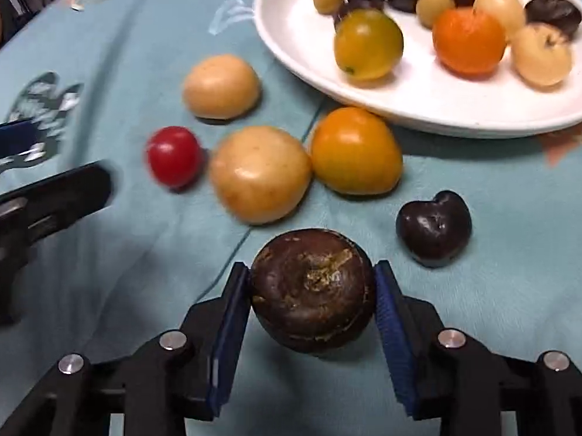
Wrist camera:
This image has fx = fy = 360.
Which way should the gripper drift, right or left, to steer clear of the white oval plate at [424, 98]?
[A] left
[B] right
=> A
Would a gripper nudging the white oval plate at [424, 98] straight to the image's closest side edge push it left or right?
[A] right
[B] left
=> A
